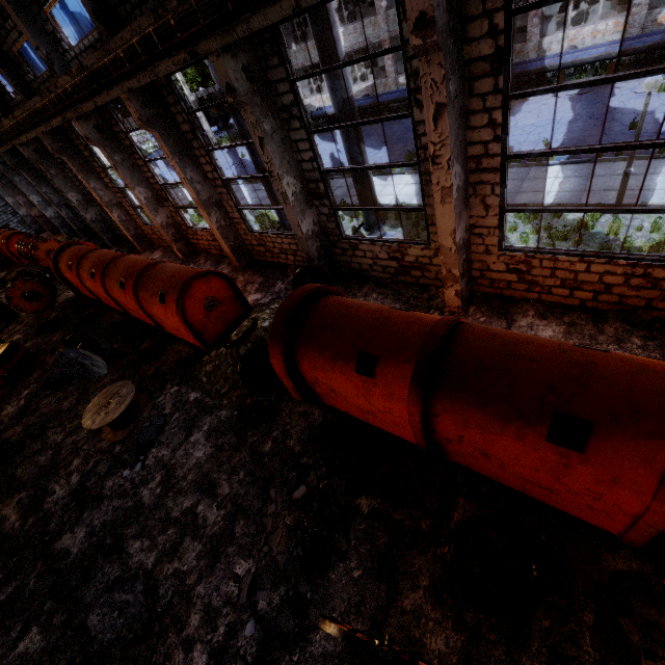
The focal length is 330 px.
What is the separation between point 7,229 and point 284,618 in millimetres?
37834

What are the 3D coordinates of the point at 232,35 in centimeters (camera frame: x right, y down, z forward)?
(-192, -569, 638)

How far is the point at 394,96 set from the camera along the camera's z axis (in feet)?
75.2

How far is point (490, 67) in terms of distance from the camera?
17.6 ft

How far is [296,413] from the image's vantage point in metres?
8.01

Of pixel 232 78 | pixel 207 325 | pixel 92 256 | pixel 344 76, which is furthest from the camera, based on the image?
pixel 92 256

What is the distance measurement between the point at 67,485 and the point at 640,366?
40.4 ft

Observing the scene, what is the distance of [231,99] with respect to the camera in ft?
24.5

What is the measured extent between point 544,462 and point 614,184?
1114cm

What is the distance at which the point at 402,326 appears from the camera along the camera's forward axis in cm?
582

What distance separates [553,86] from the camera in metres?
5.14

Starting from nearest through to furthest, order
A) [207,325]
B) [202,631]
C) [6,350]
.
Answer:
1. [202,631]
2. [207,325]
3. [6,350]

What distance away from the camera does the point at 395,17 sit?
2148 centimetres

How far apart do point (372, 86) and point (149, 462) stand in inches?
1132

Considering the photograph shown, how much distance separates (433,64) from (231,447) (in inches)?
332

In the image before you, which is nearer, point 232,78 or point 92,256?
point 232,78

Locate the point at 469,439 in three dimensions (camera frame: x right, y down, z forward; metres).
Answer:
(2.09, 1.63, 5.09)

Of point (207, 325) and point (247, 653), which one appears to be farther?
point (207, 325)

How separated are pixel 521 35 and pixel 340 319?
1168 inches

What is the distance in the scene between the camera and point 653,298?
650cm

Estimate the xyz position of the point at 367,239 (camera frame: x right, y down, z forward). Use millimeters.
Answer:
(1013, -2705, 9672)

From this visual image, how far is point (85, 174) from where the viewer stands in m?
16.2

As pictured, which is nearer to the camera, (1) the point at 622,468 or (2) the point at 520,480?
(1) the point at 622,468
